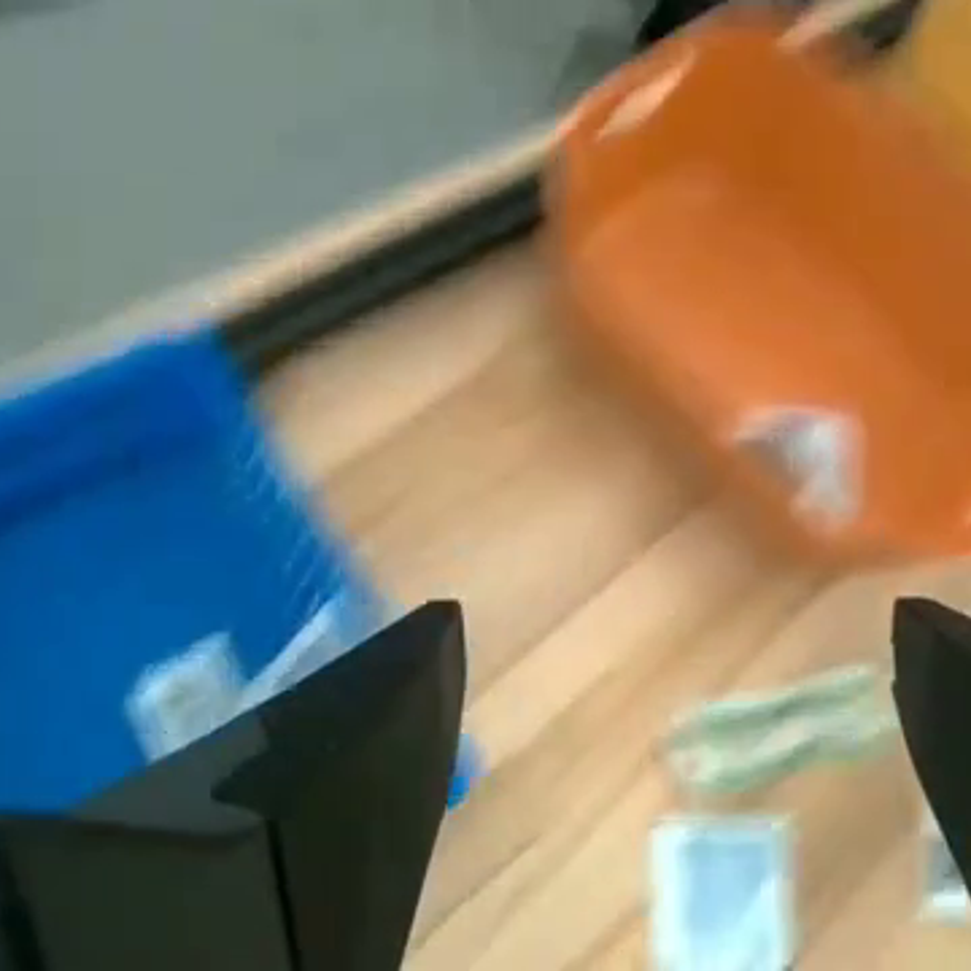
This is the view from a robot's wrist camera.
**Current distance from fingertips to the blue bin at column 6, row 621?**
Around 230 mm.

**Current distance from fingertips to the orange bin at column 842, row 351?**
Around 305 mm.

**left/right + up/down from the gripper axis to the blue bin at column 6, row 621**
183 mm to the left, then 64 mm down.

